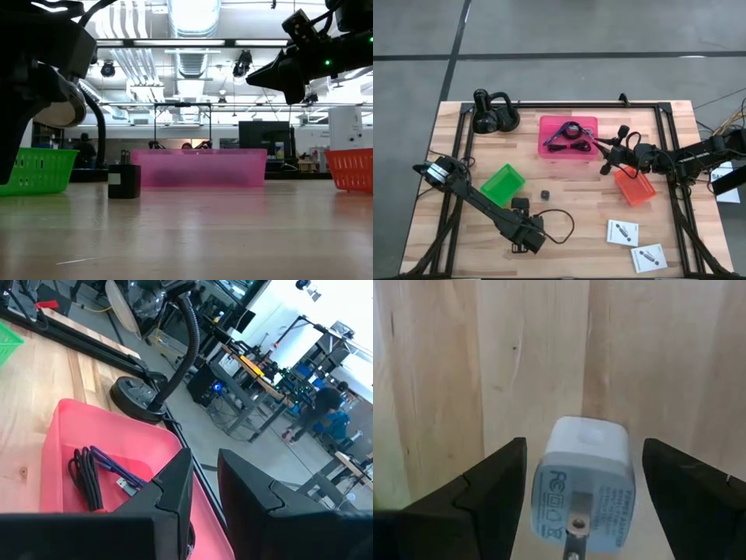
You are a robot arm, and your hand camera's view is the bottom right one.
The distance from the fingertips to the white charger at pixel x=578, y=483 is 1.8 cm.
